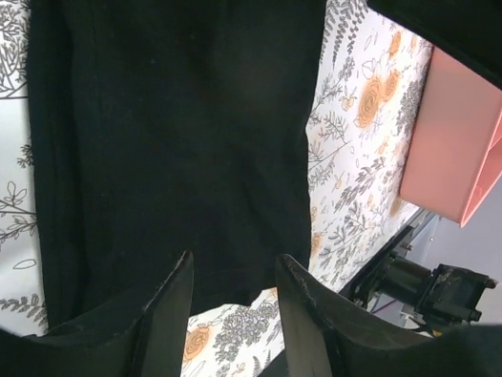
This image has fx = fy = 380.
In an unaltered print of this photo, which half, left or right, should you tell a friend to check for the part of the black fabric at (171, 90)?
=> left
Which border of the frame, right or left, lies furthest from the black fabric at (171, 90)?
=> right
